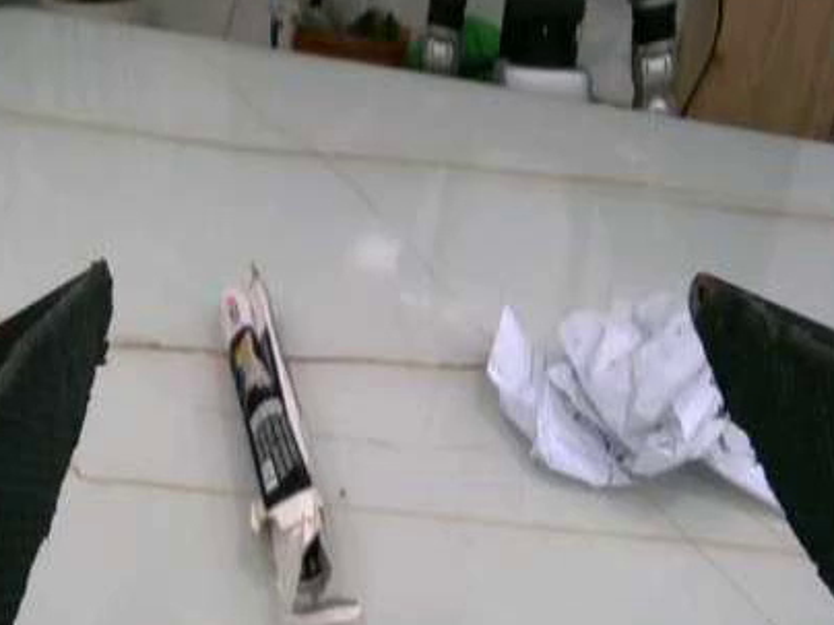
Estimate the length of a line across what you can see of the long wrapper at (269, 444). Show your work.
Actual span ≈ 17.7 cm
Endpoints: (226, 294), (321, 623)
Span in the image = √((321 - 226)² + (623 - 294)²) = 342 px
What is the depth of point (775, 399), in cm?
9.5
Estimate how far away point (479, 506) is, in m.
0.331
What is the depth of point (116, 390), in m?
0.381
